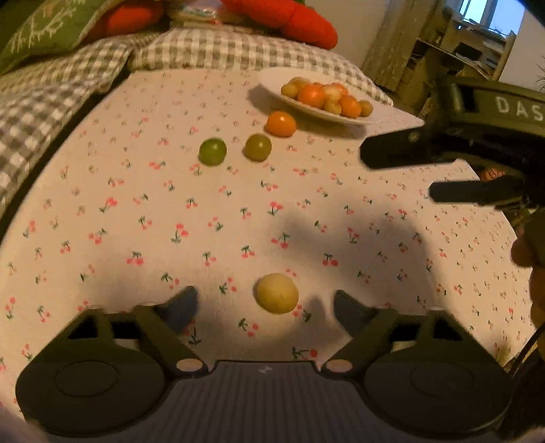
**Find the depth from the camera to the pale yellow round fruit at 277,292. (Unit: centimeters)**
About 15.1 centimeters from the camera.

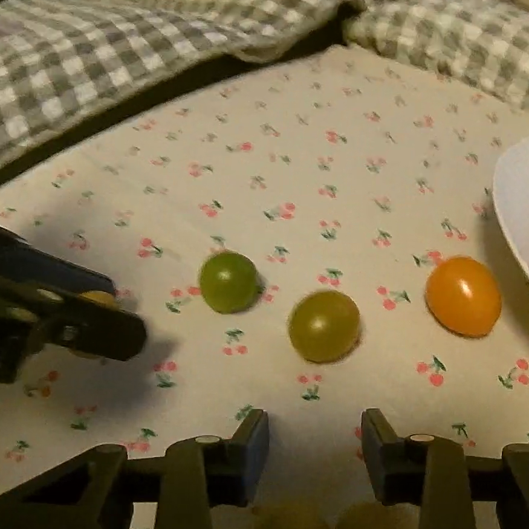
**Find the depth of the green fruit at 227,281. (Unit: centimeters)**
About 19.0 centimeters from the camera.

